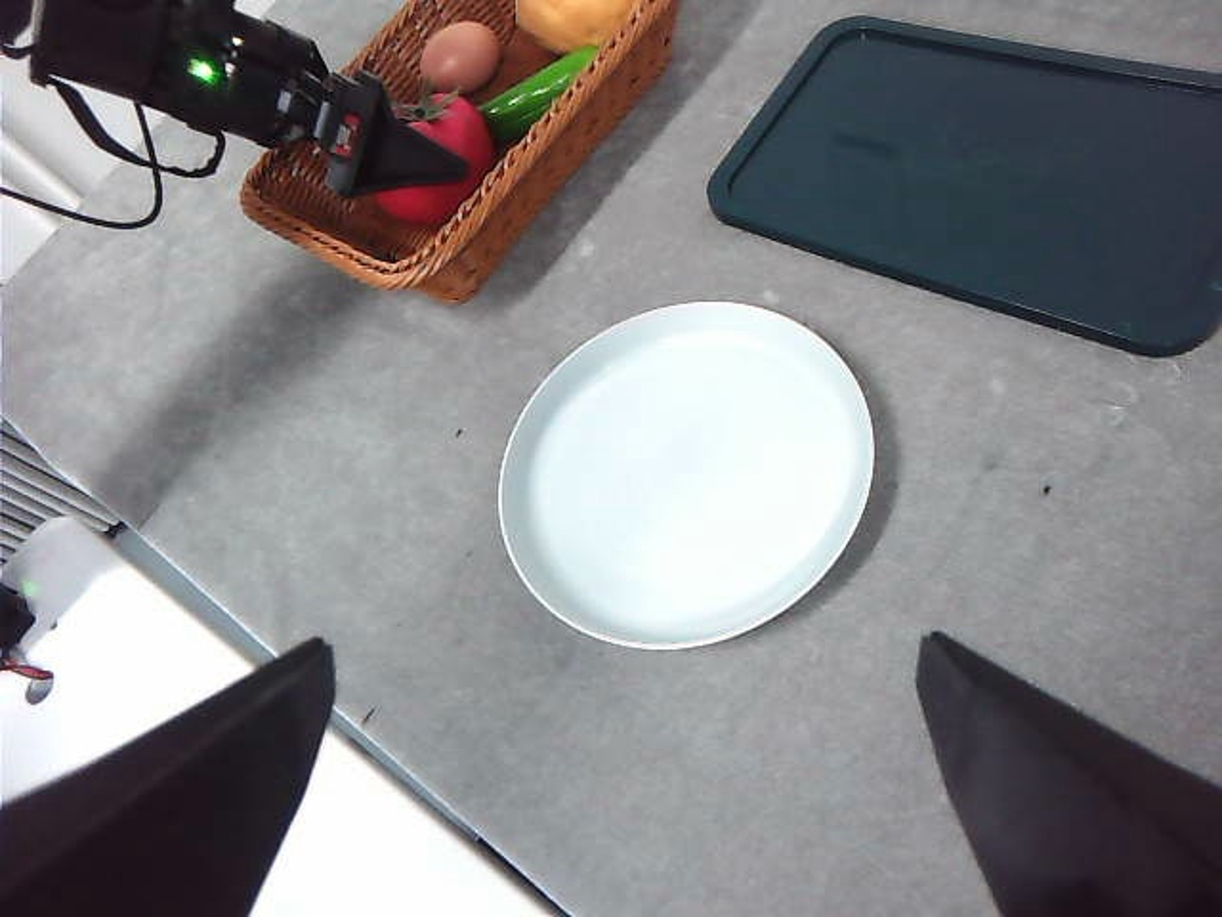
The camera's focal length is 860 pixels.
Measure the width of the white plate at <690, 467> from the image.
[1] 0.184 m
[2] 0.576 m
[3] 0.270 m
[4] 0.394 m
1
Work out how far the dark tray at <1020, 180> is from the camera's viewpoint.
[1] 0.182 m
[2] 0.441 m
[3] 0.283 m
2
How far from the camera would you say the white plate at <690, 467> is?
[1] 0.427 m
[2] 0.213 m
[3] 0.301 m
1
